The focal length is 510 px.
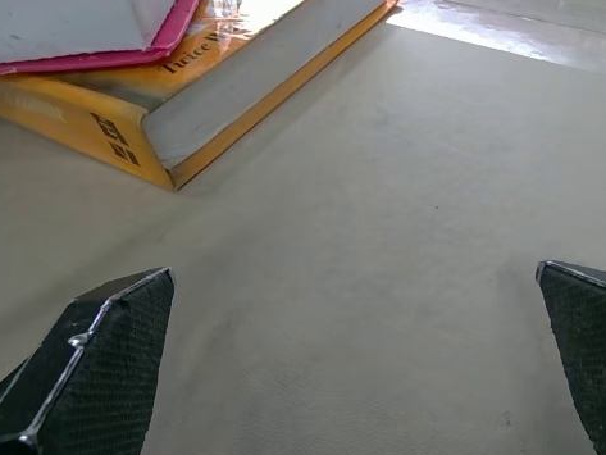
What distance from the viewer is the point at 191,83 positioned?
15.4 centimetres

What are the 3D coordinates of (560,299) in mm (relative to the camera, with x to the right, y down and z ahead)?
(48, 13, 92)

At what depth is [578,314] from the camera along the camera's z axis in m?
0.086

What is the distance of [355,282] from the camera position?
0.430 ft

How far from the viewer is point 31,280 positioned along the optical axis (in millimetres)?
146

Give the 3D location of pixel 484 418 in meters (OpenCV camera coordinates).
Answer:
(0.037, 0.039, 0.102)

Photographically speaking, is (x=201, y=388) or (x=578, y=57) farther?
(x=578, y=57)

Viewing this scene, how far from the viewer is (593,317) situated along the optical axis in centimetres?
8.2

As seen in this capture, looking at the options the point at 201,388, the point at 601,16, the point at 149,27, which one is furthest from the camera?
the point at 601,16

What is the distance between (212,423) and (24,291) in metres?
0.073

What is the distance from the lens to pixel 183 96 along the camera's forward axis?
6.06 inches

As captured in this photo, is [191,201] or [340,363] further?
[191,201]

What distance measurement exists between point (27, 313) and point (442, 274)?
111mm

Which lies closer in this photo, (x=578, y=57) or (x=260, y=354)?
(x=260, y=354)

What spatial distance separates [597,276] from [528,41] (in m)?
0.161

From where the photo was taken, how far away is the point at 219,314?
128 mm

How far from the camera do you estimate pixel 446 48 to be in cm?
21.5

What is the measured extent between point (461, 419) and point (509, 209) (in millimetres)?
65

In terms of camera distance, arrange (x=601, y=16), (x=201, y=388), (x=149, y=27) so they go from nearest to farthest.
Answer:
(x=201, y=388), (x=149, y=27), (x=601, y=16)

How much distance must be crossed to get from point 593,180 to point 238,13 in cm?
13.0

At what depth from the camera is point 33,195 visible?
0.574 feet

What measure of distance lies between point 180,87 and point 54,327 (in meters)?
0.097

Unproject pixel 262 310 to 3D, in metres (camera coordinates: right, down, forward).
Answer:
(-0.010, 0.021, 0.128)
